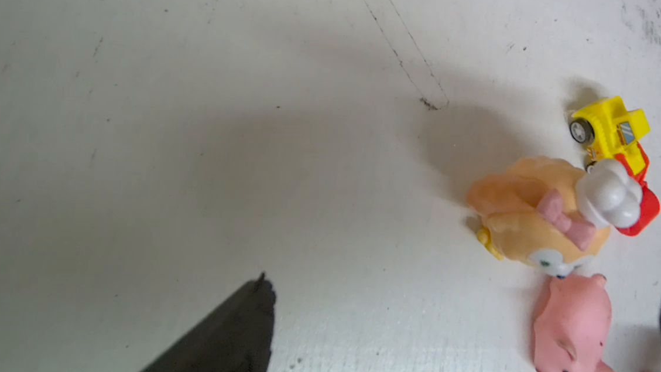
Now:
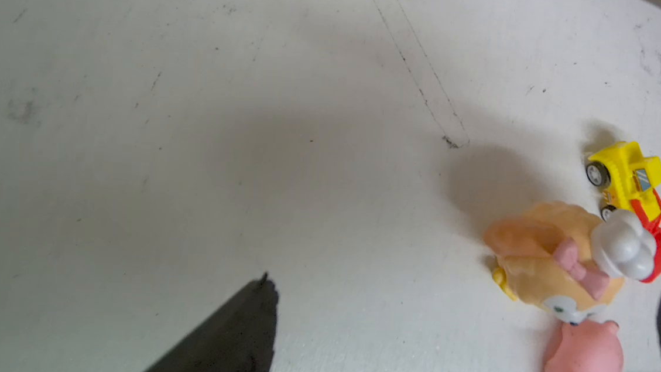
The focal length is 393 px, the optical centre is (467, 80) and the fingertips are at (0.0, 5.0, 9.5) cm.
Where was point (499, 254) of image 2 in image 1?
[483, 213]
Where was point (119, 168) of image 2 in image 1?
[62, 144]
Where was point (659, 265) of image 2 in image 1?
[645, 216]
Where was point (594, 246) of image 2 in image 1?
[579, 196]
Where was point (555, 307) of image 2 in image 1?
[542, 261]
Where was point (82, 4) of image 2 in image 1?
out of view
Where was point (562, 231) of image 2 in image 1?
[546, 184]
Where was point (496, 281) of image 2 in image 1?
[481, 241]
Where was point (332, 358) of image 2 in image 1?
[313, 329]
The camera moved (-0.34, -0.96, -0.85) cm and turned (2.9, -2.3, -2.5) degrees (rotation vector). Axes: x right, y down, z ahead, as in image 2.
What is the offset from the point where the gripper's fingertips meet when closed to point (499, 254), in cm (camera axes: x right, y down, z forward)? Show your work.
Match in image 1: (483, 213)
Lens distortion: small, but non-square pixels can throw off triangulation
Depth: about 16.0 cm
Right of the camera: about 1.3 cm
Down from the camera: about 6.7 cm
Offset = (right, down, depth) - fingertips = (1.3, 6.7, 16.0) - (0.0, 5.0, 9.5) = (1.3, 1.7, 6.5) cm
Between the fingers? no
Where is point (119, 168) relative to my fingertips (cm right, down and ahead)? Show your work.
Match in image 1: (62, 144)
Lens distortion: small
Corrected for the turn = (62, 144) rotated by (-2.9, 2.3, 2.5) degrees = (87, 145)
Shift in x = 87 - 119 = -32 px
Pixels from centre = 87 - 467 = -380 px
Depth = (focal length * move right - pixels from centre * move ahead) / shift = (393 * (-0.34) - (-380) * (-0.85)) / (-32) = (-133.62 - 323) / (-32) = -456.62 / (-32) = 14.3 cm
Right of the camera: about -12.7 cm
Down from the camera: about 3.0 cm
Offset = (right, down, depth) - fingertips = (-12.7, 3.0, 14.3) - (0.0, 5.0, 9.5) = (-12.7, -2.0, 4.8) cm
Between the fingers? no
